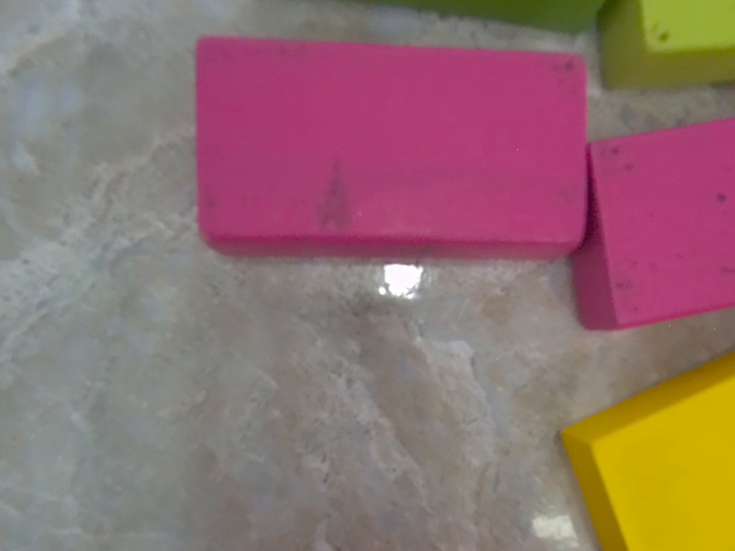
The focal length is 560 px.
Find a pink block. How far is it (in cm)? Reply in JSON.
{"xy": [366, 149], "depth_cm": 8.4}
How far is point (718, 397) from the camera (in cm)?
9.2
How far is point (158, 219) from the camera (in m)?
0.096
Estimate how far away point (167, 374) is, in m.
0.097
